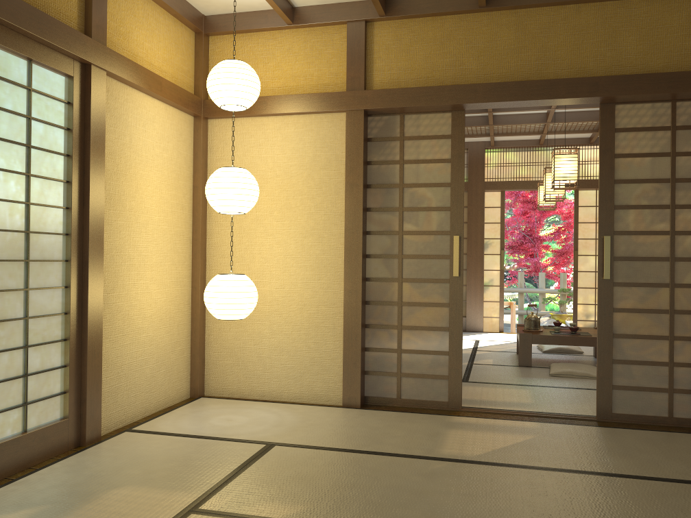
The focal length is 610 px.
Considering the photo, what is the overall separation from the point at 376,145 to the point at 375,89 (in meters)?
0.42

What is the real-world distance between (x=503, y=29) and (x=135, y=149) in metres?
2.70

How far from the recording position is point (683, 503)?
2.78 metres

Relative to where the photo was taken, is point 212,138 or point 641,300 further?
point 212,138

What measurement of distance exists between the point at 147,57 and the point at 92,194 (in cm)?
118

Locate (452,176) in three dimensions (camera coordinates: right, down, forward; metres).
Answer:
(0.80, -0.62, 4.54)

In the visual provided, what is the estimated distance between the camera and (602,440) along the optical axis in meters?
3.76

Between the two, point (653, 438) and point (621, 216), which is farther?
point (621, 216)

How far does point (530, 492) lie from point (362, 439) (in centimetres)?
113

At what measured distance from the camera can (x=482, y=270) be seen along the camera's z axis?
9495 mm

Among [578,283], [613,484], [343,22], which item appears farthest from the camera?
[578,283]

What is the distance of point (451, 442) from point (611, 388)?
4.47ft

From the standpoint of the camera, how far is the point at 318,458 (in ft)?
11.0

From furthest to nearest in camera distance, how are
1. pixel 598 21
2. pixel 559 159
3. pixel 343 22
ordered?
1. pixel 559 159
2. pixel 343 22
3. pixel 598 21

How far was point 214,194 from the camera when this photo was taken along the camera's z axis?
3970 mm

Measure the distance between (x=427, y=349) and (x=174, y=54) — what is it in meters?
2.91

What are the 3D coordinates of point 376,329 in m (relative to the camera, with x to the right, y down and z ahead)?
(0.24, 0.55, 4.69)

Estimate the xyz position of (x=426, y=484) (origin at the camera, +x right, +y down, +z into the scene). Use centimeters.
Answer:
(40, 110, 297)

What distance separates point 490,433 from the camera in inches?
153

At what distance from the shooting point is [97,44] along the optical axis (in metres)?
3.57

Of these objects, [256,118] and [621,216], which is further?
[256,118]

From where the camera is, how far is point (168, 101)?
4357 mm

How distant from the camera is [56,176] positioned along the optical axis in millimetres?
3380
